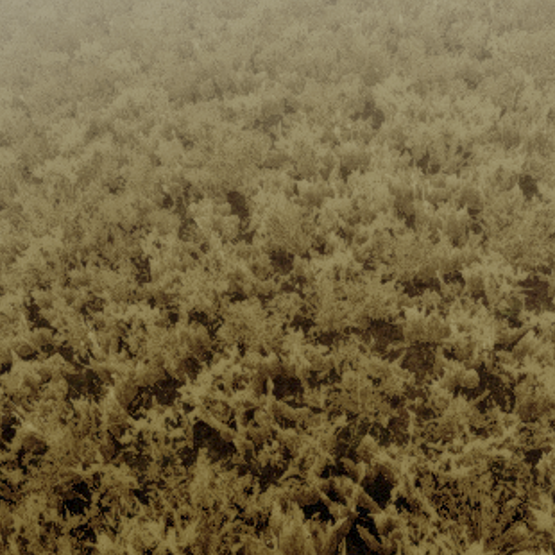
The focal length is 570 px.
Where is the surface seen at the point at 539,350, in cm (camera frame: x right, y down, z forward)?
(183, 51, 448)

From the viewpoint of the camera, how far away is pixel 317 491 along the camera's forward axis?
415 centimetres

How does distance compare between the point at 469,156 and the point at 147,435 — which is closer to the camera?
the point at 147,435

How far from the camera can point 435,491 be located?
12.6 ft

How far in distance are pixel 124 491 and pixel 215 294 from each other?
2.07 m

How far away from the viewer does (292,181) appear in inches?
252

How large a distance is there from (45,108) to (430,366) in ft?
23.2

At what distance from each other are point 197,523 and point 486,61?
21.1 ft

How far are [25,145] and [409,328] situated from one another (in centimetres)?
556

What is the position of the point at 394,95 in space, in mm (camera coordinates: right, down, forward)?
(1350, -2201, 7121)

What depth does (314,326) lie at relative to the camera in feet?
17.5

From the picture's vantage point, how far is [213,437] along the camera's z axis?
185 inches

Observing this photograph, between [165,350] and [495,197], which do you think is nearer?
[165,350]

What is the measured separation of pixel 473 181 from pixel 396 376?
231 centimetres

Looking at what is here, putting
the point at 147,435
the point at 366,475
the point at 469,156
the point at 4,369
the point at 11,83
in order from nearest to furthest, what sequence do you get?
the point at 366,475
the point at 147,435
the point at 4,369
the point at 469,156
the point at 11,83

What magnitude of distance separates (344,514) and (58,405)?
8.05 feet

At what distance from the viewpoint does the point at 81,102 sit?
8396 mm

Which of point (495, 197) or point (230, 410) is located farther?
point (495, 197)

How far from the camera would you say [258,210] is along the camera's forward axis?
20.5ft

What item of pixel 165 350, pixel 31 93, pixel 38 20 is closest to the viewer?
pixel 165 350

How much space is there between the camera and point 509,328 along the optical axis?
4.79 m

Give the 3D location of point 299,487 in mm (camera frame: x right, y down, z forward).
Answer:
(120, 1456, 4107)

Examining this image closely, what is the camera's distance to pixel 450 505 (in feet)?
12.7
